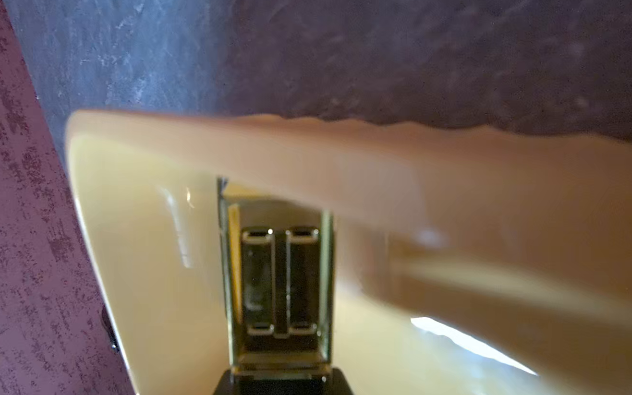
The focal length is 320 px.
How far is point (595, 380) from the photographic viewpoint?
3.04 inches

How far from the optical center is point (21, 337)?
18.53 inches

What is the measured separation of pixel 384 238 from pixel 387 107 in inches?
1.42

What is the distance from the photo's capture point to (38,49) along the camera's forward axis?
348 mm

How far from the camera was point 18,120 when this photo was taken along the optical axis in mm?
467

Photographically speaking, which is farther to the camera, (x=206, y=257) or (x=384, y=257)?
(x=206, y=257)

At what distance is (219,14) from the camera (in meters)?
0.128

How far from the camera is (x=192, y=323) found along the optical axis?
5.91 inches

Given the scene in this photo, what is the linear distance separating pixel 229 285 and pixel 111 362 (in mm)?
691

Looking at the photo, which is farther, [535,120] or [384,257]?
[384,257]

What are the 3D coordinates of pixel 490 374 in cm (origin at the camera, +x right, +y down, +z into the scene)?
(4.7, 4.5, 9.3)

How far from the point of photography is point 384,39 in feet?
0.293

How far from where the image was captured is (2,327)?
0.454 metres

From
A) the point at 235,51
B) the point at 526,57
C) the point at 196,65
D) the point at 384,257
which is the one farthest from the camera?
the point at 196,65

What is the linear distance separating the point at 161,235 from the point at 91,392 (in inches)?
25.05

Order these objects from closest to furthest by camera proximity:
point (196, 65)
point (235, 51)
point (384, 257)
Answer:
point (384, 257) < point (235, 51) < point (196, 65)

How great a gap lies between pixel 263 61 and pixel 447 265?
8.9 cm

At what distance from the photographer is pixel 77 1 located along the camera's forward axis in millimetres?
225

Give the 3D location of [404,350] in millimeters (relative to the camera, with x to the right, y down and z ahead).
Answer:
(28, 48, 110)

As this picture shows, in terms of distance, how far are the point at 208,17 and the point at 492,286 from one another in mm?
136

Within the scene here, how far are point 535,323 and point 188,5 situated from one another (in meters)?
0.163

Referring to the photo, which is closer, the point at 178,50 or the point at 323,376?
the point at 323,376

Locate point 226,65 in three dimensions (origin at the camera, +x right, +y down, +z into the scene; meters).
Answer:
(-0.038, -0.052, 0.134)
